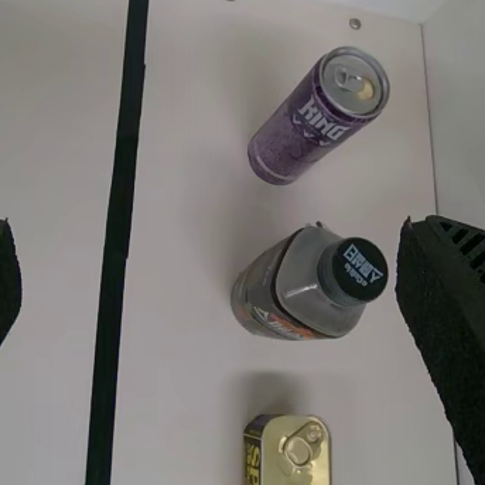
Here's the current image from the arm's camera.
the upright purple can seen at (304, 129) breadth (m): 0.052
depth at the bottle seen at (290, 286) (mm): 356
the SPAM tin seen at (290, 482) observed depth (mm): 396
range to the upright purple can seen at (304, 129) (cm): 41.1
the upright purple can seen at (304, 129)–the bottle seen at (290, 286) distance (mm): 121
